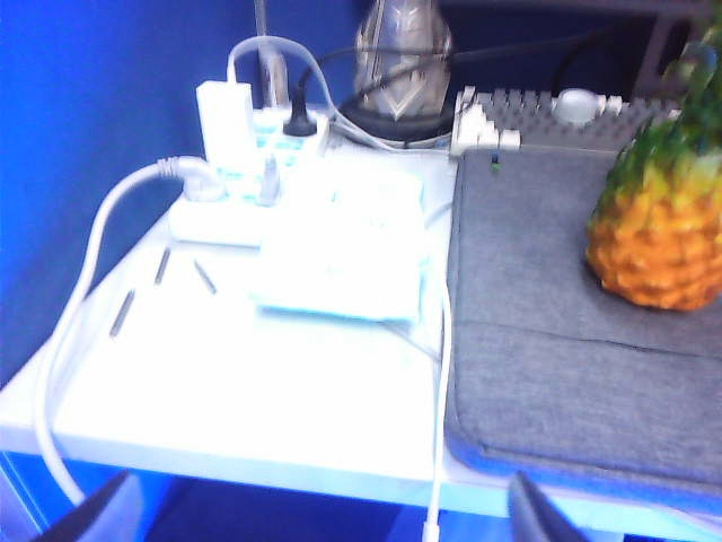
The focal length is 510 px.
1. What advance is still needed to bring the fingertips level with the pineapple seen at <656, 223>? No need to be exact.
Approximately 24 centimetres
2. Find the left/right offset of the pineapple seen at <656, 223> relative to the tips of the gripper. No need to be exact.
19 centimetres right
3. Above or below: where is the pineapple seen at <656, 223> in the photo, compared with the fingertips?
Above
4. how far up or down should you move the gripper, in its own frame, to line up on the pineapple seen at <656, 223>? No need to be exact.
5 centimetres down
